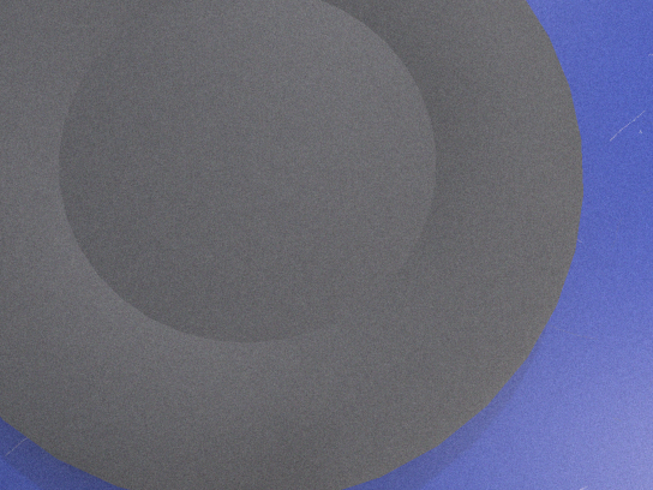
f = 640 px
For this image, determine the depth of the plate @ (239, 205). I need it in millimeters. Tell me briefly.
It's 249 mm away.
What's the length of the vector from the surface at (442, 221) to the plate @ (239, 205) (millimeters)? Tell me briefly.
Close to 80 mm.
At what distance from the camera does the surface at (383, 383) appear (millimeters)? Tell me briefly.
About 231 mm from the camera.
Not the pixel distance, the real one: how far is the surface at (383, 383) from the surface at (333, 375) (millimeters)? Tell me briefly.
It's about 18 mm.
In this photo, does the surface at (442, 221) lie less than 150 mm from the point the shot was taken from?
no
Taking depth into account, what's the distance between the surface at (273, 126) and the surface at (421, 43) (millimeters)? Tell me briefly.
About 72 mm, straight-line.
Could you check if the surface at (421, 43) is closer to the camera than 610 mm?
yes
